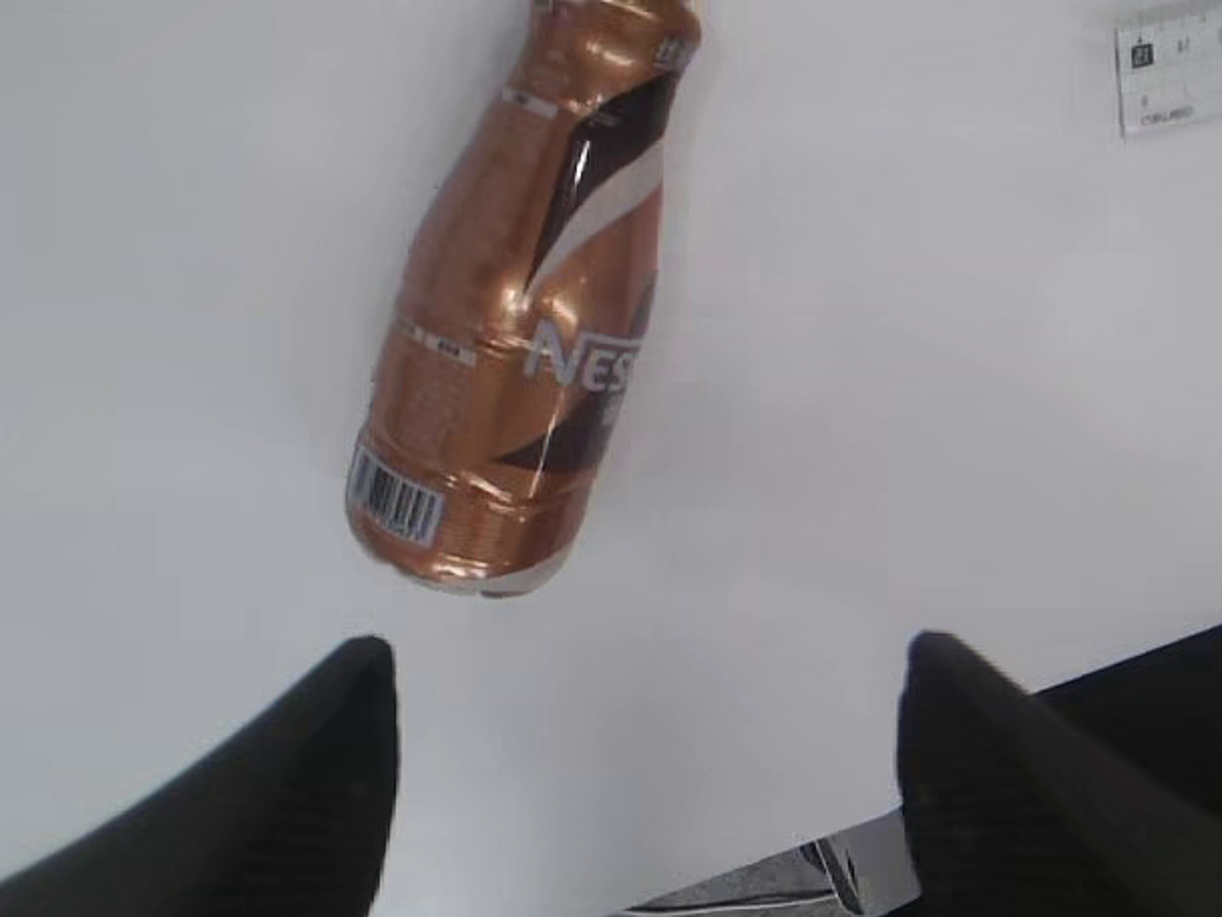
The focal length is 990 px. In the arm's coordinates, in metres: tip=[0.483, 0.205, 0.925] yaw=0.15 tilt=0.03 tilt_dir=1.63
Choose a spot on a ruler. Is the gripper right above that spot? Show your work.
Ruler: at (1196, 61)
Spot straight below the gripper: (643, 369)
Gap right in the image ≈ 0.137 m
Gap up in the image ≈ 0.079 m
Image right, in the arm's axes = (cos(yaw), sin(yaw)) = (cos(0.15), sin(0.15)) = (0.989, 0.149)
Image up, in the arm's axes = (-sin(yaw), cos(yaw)) = (-0.149, 0.989)
Move = gap right * image right + gap up * image up = 0.137 * (0.989, 0.149) + 0.079 * (-0.149, 0.989) = (0.124, 0.099) m
Target = tip + move = (0.483, 0.205) + (0.124, 0.099) = (0.607, 0.304) m
Distance to move = sqrt(0.124^2 + 0.099^2) = 0.159 m
Lined up (within 0.02 m)? 0.159 >= 0.02, so no
